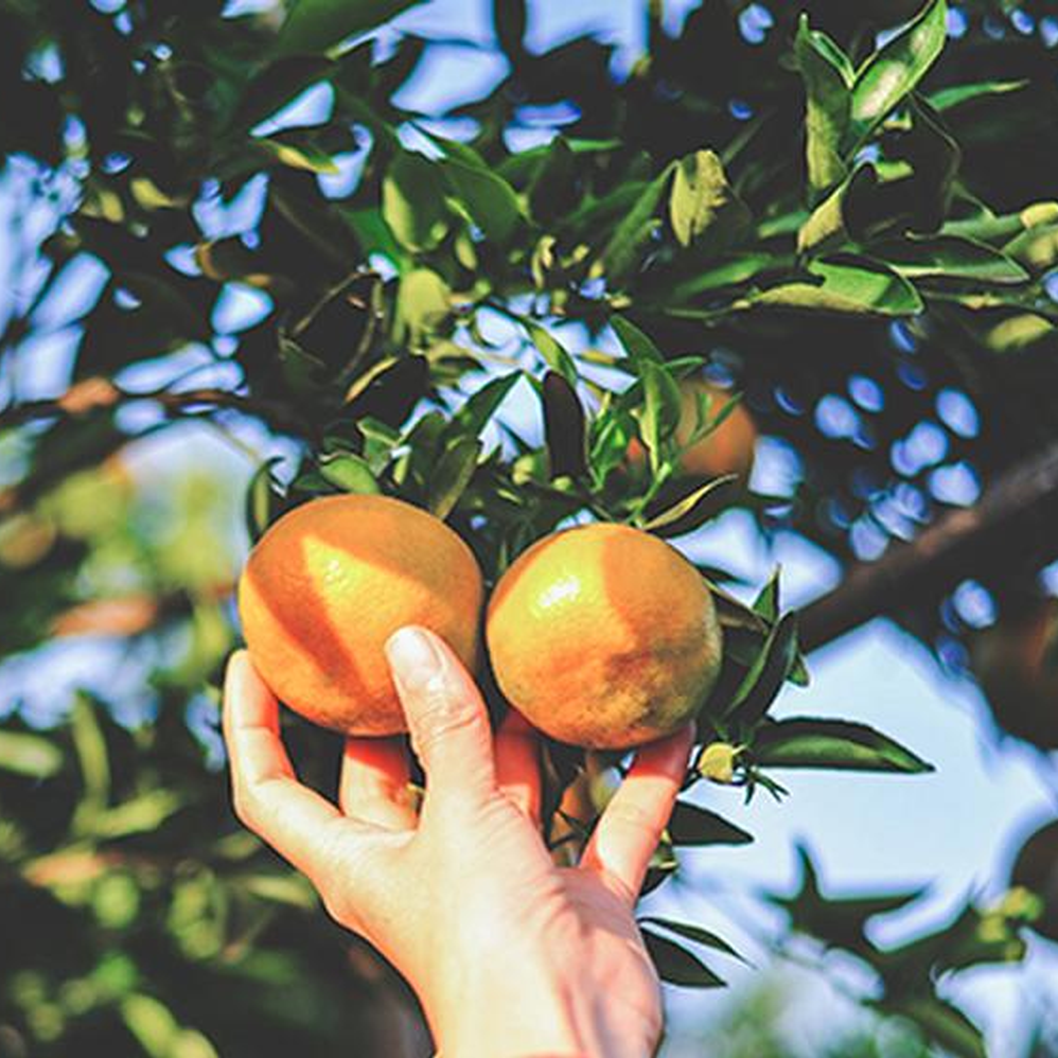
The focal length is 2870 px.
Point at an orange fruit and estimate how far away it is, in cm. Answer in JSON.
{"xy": [352, 604], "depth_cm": 78.0}
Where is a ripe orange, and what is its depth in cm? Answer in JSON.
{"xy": [604, 638], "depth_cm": 75.8}
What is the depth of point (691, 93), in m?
0.91
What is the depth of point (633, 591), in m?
0.76
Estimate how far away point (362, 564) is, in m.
0.78
